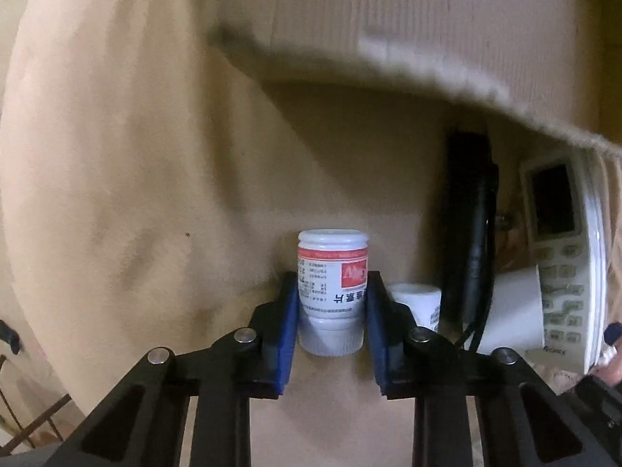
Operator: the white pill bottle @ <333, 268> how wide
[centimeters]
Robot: 2.4
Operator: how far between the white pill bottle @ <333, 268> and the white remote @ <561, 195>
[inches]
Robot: 4.7
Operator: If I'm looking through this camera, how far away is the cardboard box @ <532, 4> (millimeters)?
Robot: 115
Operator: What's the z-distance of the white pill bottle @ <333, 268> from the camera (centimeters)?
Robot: 9.6
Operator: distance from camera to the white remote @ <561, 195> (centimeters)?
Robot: 11.2
